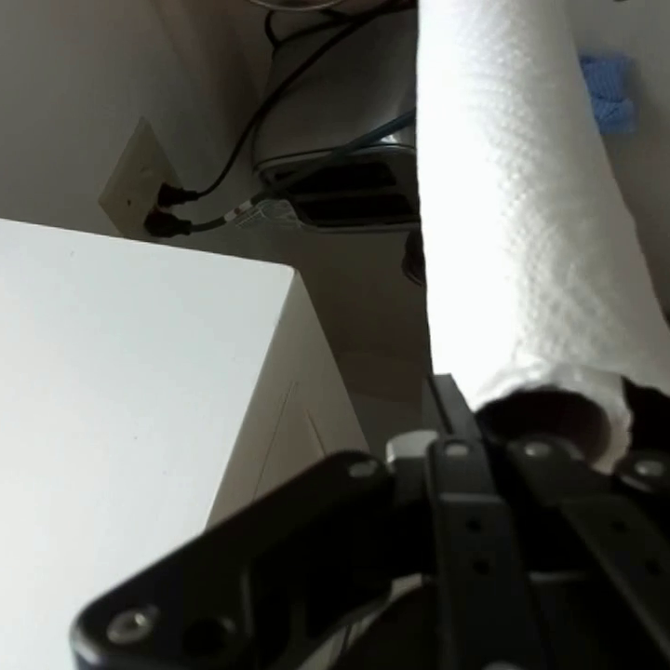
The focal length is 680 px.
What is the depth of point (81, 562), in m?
0.253
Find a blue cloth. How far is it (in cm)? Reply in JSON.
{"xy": [603, 68], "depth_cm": 69.9}
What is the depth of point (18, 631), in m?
0.245
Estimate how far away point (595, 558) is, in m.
0.091
